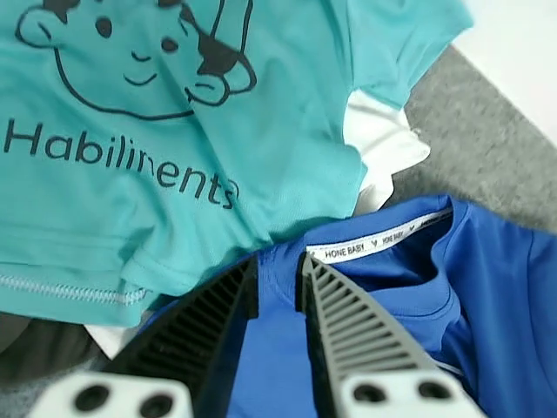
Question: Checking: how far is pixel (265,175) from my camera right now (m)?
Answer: Approx. 0.226 m

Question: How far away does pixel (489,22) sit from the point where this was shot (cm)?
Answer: Approx. 28.3 cm

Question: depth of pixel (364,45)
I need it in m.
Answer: Approx. 0.253 m

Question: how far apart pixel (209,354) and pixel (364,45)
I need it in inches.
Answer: Approx. 8.9 in

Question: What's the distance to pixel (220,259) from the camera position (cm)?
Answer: Approx. 22.6 cm

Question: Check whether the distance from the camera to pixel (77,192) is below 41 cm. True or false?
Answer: True

